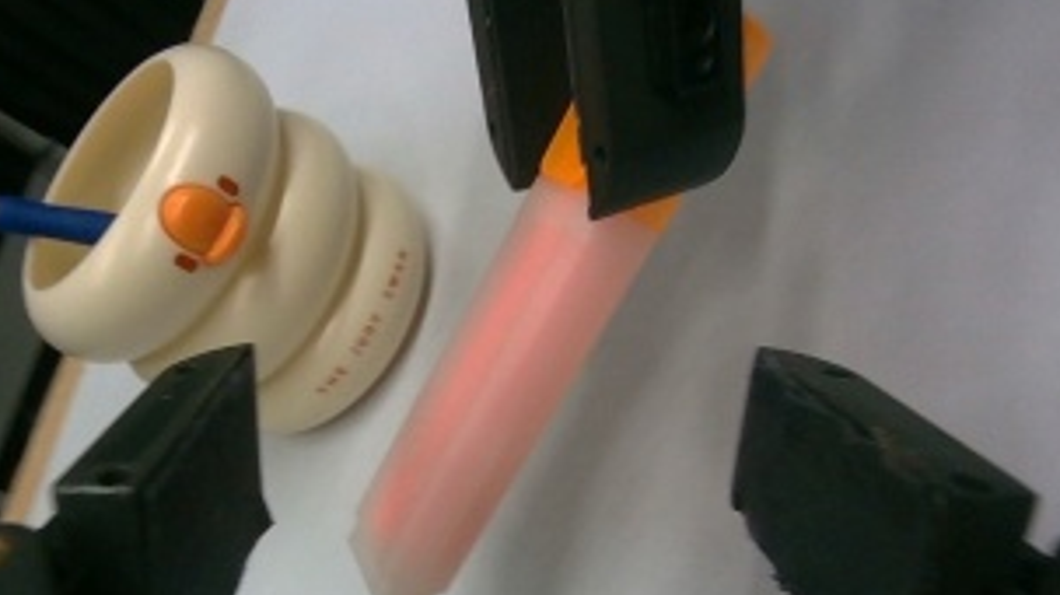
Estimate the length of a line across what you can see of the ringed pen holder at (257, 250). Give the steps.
True span ≈ 13.0 cm
Edge pixels: (63, 161), (407, 333)
Span in the image = √((407 - 63)² + (333 - 161)²) = 385 px
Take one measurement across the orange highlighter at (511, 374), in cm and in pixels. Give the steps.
True span ≈ 2.2 cm
Edge pixels: (453, 344), (561, 401)
Span in the image = √((561 - 453)² + (401 - 344)²) = 122 px
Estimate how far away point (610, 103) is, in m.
0.103
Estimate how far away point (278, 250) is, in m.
0.213
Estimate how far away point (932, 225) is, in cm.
15.9
